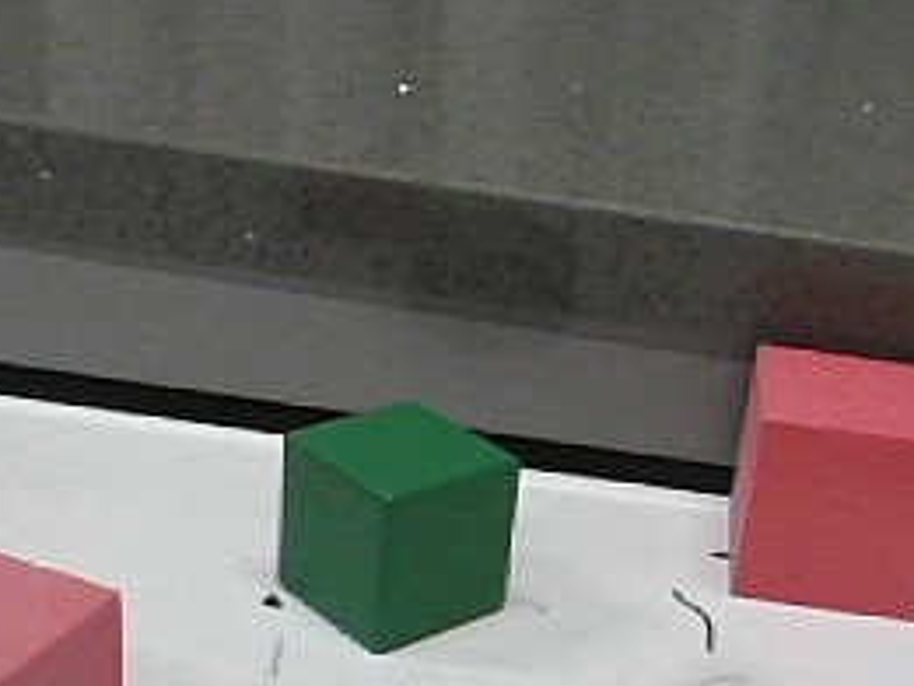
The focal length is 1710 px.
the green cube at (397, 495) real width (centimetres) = 6.4
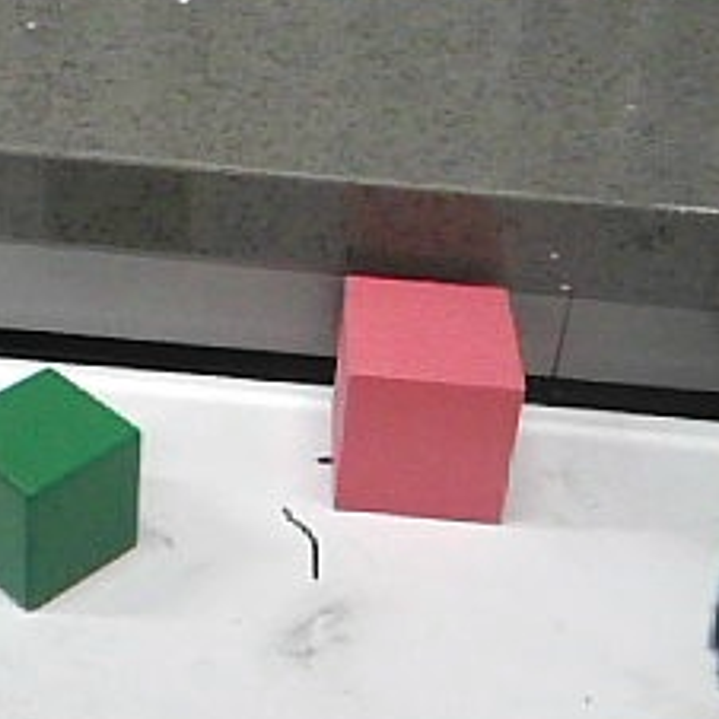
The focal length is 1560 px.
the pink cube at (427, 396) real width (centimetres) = 6.1
